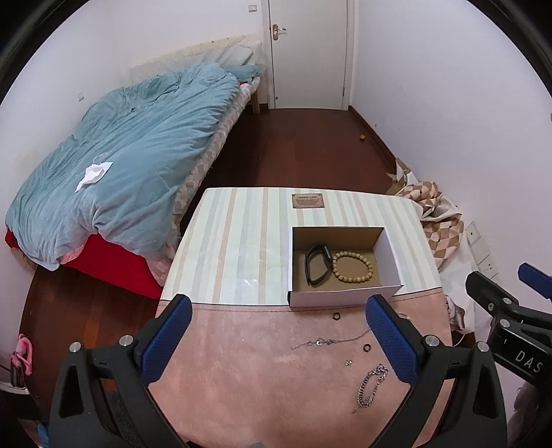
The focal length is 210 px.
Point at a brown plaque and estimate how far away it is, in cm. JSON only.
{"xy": [303, 200], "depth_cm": 50.0}
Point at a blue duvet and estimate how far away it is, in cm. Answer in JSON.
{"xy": [154, 126], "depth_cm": 59.2}
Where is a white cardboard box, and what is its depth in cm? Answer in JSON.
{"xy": [371, 241], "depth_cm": 38.1}
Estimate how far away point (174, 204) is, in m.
0.500
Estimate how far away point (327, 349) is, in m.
0.291
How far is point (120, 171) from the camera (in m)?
0.377
